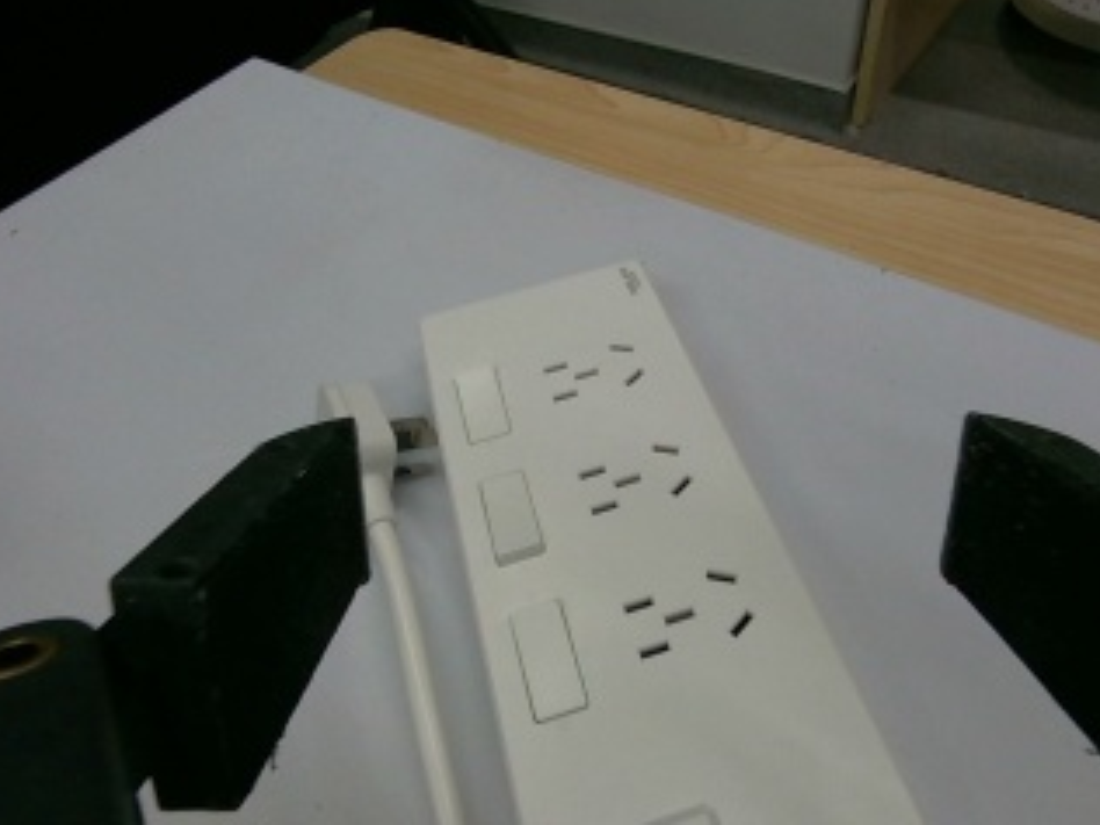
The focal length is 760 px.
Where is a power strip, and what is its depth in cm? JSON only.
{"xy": [687, 718], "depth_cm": 18.0}
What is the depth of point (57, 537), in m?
0.262
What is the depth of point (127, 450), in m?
0.284
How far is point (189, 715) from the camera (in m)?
0.065
